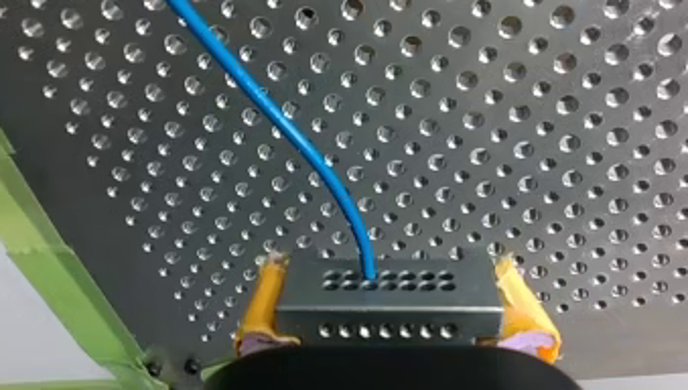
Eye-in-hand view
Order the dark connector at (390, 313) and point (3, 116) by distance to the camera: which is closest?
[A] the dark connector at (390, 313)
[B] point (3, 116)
A
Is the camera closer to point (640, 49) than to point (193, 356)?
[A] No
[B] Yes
B
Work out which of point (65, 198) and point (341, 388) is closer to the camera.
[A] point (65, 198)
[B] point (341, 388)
B
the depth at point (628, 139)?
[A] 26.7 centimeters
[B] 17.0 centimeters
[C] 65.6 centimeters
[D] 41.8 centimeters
A
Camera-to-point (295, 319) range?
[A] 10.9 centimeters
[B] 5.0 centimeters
A
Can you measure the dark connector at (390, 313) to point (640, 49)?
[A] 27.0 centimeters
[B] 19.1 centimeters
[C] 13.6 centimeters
B
